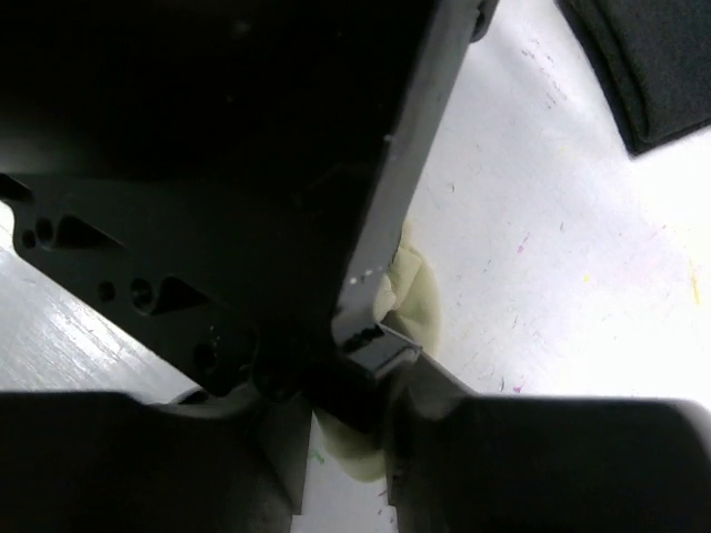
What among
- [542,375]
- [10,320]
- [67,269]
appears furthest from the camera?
[542,375]

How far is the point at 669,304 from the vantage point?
18.6 cm

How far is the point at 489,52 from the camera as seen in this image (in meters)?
0.173

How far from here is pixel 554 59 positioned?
0.179 meters

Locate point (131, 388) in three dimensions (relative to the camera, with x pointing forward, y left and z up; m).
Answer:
(0.139, 0.075, -0.040)

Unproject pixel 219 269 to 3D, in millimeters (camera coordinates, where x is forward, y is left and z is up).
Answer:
(47, 16, -1)

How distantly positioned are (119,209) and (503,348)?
0.487 feet

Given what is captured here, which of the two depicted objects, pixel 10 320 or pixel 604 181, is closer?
pixel 10 320

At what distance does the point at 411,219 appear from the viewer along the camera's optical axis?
16.3 cm

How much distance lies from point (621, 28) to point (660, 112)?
0.037m

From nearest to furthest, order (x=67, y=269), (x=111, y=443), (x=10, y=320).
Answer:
(x=111, y=443) < (x=67, y=269) < (x=10, y=320)

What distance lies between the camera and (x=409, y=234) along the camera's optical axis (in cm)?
16.2

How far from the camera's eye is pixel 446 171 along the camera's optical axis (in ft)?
0.546

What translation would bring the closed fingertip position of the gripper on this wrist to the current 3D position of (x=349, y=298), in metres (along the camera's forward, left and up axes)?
(-0.105, -0.004, 0.015)

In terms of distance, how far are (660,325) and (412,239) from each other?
0.116m

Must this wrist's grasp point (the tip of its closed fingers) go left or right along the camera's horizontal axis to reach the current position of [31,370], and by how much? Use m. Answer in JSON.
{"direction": "left", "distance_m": 0.098}

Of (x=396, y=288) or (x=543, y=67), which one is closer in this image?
(x=396, y=288)

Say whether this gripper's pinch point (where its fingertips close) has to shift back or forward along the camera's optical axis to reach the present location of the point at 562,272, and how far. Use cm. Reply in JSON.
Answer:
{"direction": "forward", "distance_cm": 2.6}

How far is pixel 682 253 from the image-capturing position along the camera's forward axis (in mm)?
189

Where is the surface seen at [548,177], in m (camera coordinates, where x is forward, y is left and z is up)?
(0.176, -0.074, 0.035)

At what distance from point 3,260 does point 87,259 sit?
0.101m

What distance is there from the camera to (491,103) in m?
0.172

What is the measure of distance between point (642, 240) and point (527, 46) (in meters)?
0.095

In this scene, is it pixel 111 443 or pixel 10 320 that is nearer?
pixel 111 443

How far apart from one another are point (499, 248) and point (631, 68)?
89 mm

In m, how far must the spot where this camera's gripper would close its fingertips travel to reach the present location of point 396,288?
0.019

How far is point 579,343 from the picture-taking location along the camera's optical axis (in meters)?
0.176
